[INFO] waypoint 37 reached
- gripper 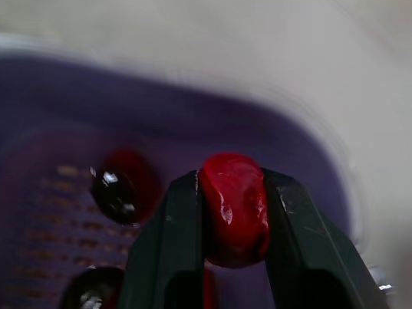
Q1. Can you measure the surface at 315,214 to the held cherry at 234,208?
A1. 0.7 inches.

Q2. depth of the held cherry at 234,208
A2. 2.8 inches.

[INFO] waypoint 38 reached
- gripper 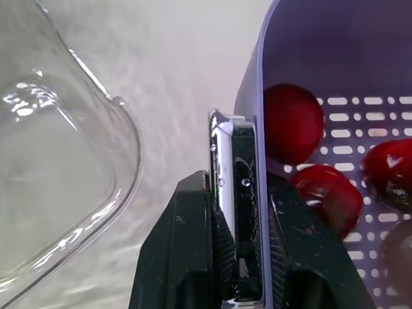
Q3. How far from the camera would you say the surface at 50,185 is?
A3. 7.8 inches.

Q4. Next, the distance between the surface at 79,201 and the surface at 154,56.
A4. 4.8 inches.

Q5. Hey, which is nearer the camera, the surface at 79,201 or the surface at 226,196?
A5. The surface at 226,196.

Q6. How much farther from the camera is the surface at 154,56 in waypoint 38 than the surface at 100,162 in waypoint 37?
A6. 3.4 inches.

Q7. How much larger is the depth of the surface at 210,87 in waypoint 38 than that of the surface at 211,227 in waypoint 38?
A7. 6.4 inches.

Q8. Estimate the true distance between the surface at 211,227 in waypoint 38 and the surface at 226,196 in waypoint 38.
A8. 0.3 inches.

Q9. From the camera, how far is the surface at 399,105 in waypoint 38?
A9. 5.4 inches.

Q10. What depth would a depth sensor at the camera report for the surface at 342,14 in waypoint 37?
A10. 8.1 inches.

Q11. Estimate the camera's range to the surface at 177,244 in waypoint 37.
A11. 2.4 inches.

